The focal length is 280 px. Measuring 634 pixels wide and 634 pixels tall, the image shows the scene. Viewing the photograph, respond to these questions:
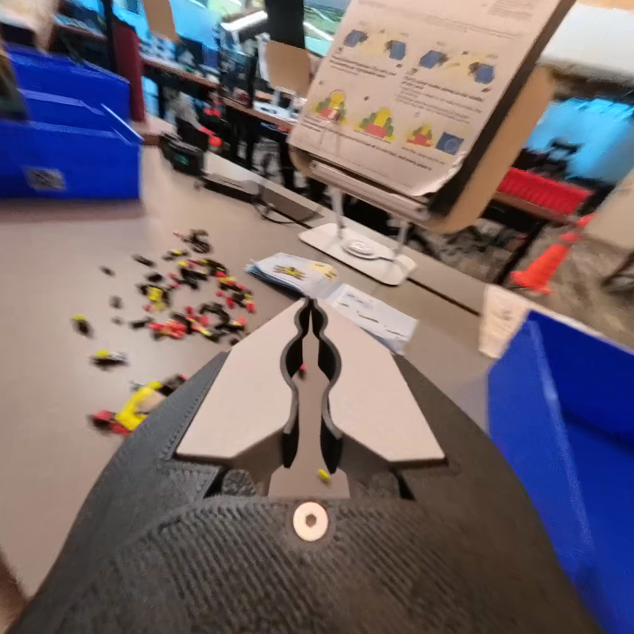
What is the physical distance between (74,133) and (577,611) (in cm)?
63.5

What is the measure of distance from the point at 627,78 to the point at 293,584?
717.3 cm

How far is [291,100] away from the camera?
89.25 inches

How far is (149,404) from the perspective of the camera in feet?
0.726

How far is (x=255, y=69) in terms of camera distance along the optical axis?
1.860 m

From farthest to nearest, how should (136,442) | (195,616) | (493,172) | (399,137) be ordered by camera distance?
(399,137), (493,172), (136,442), (195,616)

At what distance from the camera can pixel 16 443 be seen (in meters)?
0.196

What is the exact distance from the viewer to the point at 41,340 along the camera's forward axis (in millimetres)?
261

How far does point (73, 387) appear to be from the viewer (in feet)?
0.775

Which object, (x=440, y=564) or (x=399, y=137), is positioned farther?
(x=399, y=137)

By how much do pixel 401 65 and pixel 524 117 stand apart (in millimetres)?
192

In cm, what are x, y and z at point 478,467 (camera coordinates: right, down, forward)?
(3.5, 3.3, 6.2)

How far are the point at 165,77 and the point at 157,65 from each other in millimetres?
124

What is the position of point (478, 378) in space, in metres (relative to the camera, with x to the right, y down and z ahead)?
(0.216, 0.085, 0.384)

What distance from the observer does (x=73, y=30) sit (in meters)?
2.848

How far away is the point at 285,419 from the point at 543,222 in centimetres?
194.0

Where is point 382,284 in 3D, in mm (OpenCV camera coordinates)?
(119, -57, 528)

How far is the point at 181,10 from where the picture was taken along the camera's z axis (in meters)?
4.521

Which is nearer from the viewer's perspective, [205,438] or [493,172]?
[205,438]

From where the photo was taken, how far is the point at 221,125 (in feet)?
7.411

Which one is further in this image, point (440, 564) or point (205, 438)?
point (205, 438)

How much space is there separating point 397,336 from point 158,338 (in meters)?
0.299

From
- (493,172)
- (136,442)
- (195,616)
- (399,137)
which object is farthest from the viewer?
(399,137)
